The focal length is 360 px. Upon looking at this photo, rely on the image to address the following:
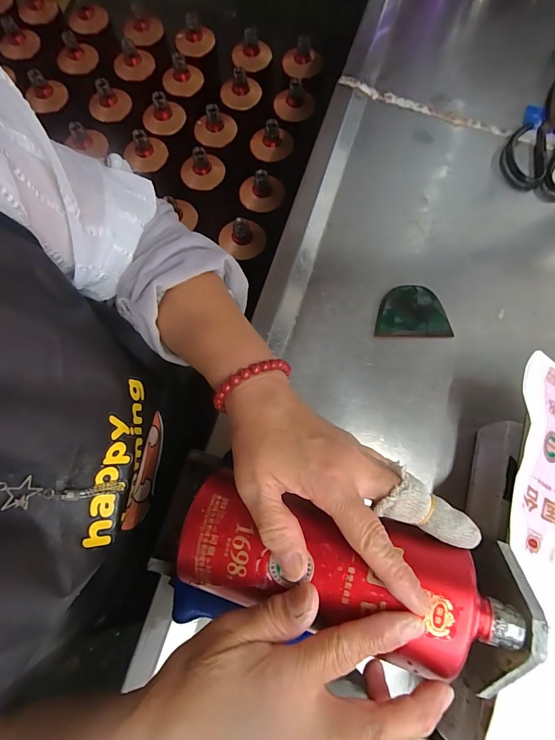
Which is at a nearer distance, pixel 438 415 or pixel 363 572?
pixel 363 572

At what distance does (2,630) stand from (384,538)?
204 millimetres

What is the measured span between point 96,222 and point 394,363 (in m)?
0.30

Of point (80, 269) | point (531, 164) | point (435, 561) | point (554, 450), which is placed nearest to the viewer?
point (435, 561)

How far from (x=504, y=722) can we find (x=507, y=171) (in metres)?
0.58

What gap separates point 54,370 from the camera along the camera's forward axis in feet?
0.71

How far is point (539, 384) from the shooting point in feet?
1.01

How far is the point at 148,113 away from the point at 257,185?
273 mm

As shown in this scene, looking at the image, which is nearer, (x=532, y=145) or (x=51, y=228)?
(x=51, y=228)

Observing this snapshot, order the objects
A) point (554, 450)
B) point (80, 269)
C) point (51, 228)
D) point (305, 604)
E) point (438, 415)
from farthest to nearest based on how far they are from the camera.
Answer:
point (438, 415)
point (554, 450)
point (80, 269)
point (51, 228)
point (305, 604)

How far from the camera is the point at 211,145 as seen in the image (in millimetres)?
726

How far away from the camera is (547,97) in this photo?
532 mm

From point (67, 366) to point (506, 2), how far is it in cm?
83.1

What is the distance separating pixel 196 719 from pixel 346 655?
0.08 meters

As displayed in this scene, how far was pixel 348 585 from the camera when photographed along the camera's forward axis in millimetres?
198

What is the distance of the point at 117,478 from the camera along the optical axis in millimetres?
257

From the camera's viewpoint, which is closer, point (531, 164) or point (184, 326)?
point (184, 326)

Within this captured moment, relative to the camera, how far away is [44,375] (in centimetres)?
20.9

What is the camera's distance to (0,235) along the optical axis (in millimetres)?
200

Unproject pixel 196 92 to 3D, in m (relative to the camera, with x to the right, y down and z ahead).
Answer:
(-0.161, -0.539, 0.764)

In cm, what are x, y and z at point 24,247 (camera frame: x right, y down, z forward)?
(-14.7, -6.9, 21.5)

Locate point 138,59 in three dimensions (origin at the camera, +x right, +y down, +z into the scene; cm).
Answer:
(-27.5, -60.0, 76.2)

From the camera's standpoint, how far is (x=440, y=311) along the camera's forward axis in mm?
407
